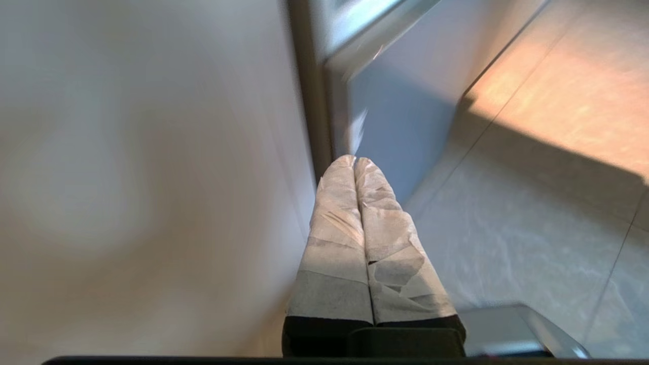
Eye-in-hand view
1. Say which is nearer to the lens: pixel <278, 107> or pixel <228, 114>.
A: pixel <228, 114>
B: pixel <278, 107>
A
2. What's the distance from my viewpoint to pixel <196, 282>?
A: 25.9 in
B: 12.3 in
A
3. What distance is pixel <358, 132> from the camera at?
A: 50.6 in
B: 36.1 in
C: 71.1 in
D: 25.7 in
D
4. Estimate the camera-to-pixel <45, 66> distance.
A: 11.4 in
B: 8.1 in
A
